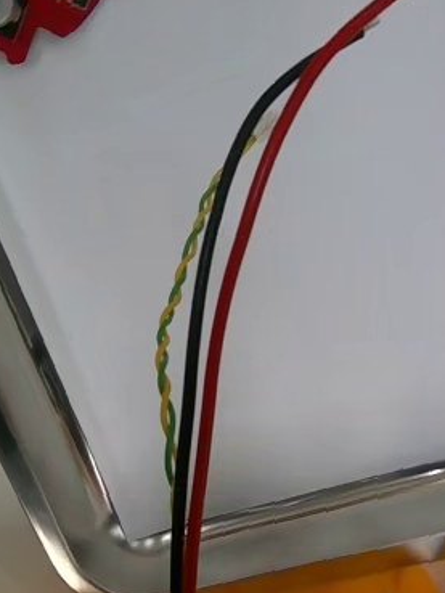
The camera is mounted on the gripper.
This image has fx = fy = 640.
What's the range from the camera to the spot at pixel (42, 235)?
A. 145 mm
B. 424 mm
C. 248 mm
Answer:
C. 248 mm
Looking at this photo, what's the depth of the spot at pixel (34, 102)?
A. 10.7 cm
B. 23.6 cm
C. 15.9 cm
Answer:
B. 23.6 cm
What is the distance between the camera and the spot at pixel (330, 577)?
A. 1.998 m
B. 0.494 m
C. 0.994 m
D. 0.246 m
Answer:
D. 0.246 m
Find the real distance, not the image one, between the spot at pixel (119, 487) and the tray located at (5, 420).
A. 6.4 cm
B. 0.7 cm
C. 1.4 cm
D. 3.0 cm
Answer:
A. 6.4 cm
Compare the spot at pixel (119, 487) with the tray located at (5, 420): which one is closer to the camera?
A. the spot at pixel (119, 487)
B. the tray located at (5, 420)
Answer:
B. the tray located at (5, 420)
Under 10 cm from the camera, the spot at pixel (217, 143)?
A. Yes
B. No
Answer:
B. No
